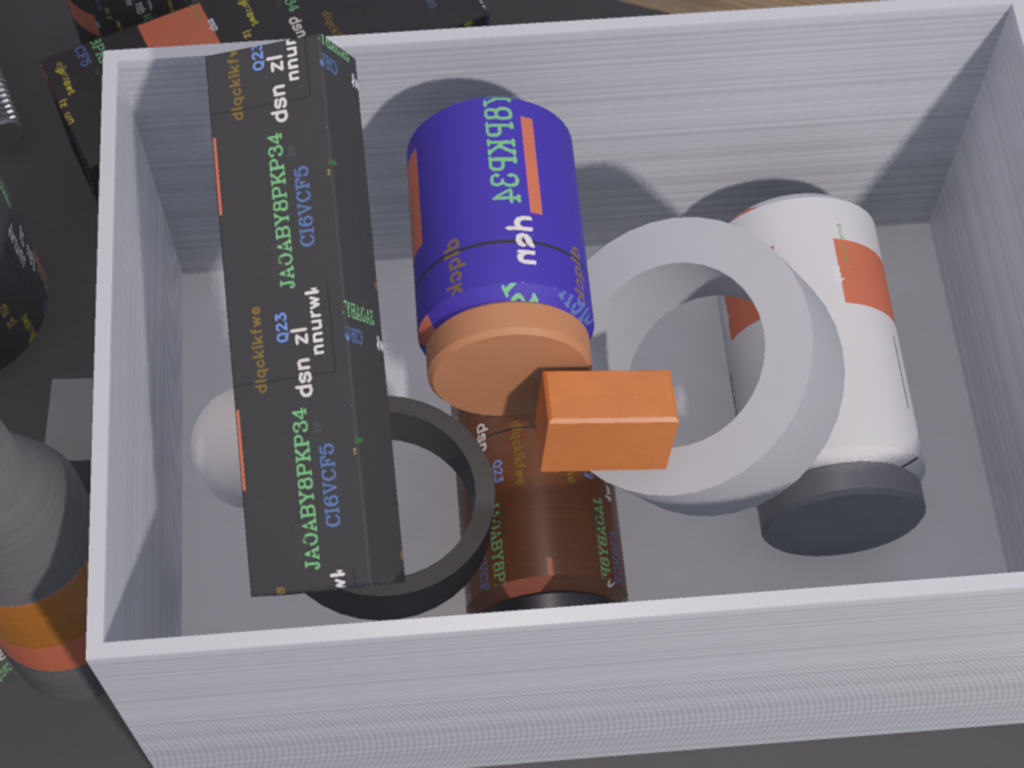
- does the block seen at <605, 420> exceed 290 millimeters in distance from the camera
= yes
- does the jar seen at <497, 253> exceed 970 millimeters in distance from the camera
= no
- does the box seen at <303, 319> exceed 2000 millimeters in distance from the camera
= no
- does the spot at pixel <876, 723> exceed 610 millimeters in distance from the camera
= yes
- does the spot at pixel <960, 726> exceed 990 millimeters in distance from the camera
= no
- does the spot at pixel <789, 360> exceed 400 millimeters in distance from the camera
= yes
- Please report the distance between the lens and the spot at pixel <607, 714>. In millimeters, please.
= 717
- From the camera, how far is the spot at pixel <539, 631> (millimeters)?
= 625
